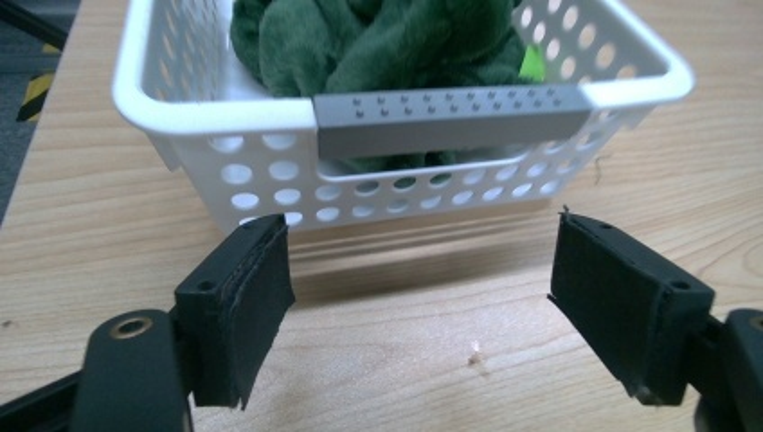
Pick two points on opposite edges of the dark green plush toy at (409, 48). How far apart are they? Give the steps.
True size: about 14.6 cm
Opposite edges: (234, 48), (524, 48)
Size in pixels = 524 - 234 = 290 px
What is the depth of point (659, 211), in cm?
19.4
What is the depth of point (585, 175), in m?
0.20
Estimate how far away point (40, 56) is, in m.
1.05
